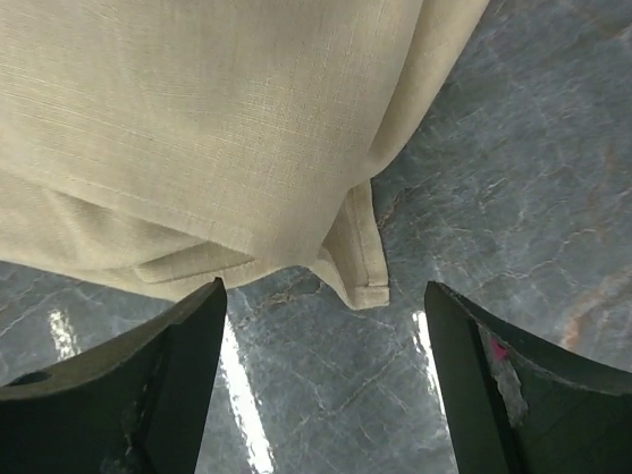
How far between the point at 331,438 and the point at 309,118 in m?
0.161

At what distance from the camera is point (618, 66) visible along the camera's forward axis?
0.638 feet

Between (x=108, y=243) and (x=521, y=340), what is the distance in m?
0.169

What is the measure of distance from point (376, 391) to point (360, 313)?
0.135 feet

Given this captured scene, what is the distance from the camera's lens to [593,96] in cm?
19.7

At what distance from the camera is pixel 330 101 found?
0.161m

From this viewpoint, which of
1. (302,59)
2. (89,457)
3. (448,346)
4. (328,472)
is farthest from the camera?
(328,472)

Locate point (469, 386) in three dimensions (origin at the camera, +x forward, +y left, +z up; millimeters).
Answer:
(104, -36, -35)

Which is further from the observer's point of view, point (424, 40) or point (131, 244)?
point (131, 244)

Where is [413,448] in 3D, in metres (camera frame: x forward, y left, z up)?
(0.225, -0.050, -0.108)

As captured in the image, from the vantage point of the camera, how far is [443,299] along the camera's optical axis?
12.7cm

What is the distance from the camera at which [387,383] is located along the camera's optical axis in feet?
0.728

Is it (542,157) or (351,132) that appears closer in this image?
(351,132)

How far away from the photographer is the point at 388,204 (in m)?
0.212

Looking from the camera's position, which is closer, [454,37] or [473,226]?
[454,37]

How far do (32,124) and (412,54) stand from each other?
154 millimetres

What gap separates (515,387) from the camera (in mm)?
78

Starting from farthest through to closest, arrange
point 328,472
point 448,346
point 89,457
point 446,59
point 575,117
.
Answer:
point 328,472 > point 575,117 > point 446,59 > point 448,346 > point 89,457

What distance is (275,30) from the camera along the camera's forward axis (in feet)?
0.489

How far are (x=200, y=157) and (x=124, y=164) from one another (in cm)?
3.2

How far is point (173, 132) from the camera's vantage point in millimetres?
175

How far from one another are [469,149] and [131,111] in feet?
0.484

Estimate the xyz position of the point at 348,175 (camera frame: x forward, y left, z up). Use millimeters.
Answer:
(172, -13, 24)
